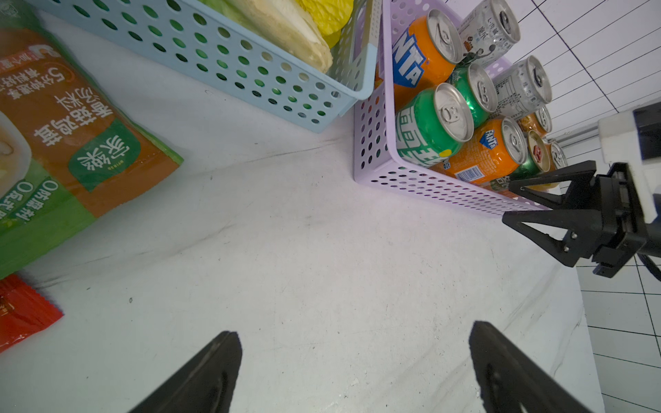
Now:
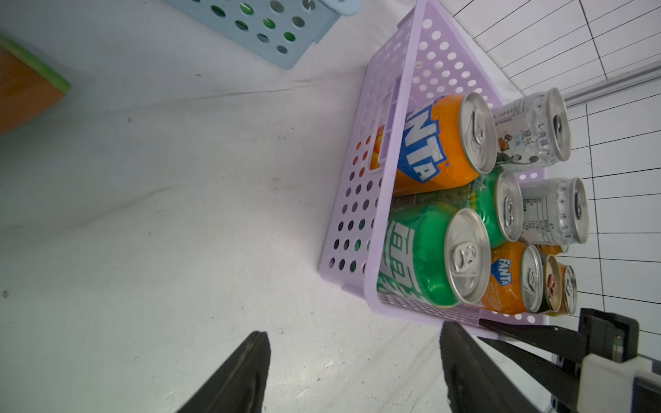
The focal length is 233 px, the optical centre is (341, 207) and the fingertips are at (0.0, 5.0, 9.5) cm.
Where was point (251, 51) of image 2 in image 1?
[293, 123]
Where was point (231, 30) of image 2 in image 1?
[280, 111]
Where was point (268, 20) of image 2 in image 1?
[306, 104]
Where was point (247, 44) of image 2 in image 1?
[290, 119]
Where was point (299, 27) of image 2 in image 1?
[328, 107]
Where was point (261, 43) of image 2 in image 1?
[301, 118]
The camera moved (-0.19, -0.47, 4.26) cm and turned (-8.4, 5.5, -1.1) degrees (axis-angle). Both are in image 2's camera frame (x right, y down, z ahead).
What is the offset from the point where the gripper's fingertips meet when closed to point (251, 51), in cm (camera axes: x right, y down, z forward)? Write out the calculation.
Same point in image 1: (293, 123)
Lens distortion: small, but non-square pixels can throw off triangulation
Depth by eye ≈ 18.6 cm
Right of the camera ≈ -7.3 cm
Down from the camera ≈ -11.8 cm
Offset = (right, down, depth) - fingertips = (-7.3, -11.8, 18.6) - (0.0, 5.0, 9.5) = (-7.3, -16.8, 9.1) cm
Is that point where the fingertips would close? no
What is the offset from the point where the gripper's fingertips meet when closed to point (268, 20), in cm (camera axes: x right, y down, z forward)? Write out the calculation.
Same point in image 1: (306, 104)
Lens distortion: small
With the camera's turn undone = (306, 104) rotated by (8.4, -5.5, 1.1) degrees = (281, 56)
Disparity in y = 56 - 20 = 36 px
Pixels from centre = 56 - 207 = -151 px
Depth = (focal length × move down - pixels from centre × move ahead) / disparity = (233 × (-0.47) - (-151) × 4.26) / 36 = (-109.51 - (-643.26)) / 36 = 533.75 / 36 = 14.8 cm
Right of the camera ≈ -4.7 cm
Down from the camera ≈ -11.2 cm
Offset = (right, down, depth) - fingertips = (-4.7, -11.2, 14.8) - (0.0, 5.0, 9.5) = (-4.7, -16.2, 5.3) cm
Is that point where the fingertips would close? no
